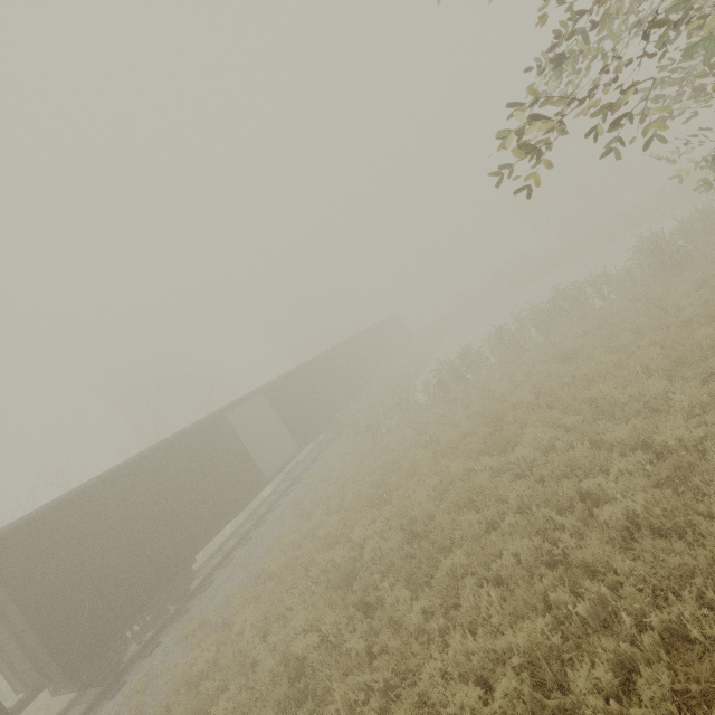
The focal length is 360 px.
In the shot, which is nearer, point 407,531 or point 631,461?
point 631,461

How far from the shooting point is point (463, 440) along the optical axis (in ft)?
36.4

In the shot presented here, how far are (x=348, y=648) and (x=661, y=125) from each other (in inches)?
343

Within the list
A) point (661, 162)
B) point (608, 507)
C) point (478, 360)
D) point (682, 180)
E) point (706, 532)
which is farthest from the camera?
point (661, 162)

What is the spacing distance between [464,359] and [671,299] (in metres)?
8.30

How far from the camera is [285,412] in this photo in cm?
1817

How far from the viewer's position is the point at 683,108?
624 centimetres

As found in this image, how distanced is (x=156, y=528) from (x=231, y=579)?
290 centimetres

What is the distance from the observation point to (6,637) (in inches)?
343

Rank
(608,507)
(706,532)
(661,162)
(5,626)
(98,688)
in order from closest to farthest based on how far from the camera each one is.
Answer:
(706,532)
(608,507)
(5,626)
(98,688)
(661,162)

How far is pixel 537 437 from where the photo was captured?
335 inches

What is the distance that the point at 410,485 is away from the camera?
34.6 feet

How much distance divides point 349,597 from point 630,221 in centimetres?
3492

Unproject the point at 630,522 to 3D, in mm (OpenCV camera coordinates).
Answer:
(4077, 2460, 5336)

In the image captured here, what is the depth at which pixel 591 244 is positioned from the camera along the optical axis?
107ft

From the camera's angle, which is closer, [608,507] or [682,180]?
[608,507]

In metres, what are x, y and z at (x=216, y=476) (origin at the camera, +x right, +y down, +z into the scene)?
(-5.29, 4.45, 13.38)

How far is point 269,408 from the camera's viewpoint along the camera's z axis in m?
22.4

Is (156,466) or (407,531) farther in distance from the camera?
(156,466)

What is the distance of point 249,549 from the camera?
510 inches

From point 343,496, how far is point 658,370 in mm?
9903

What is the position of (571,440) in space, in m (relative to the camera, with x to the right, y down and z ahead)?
(4.69, 1.83, 7.84)
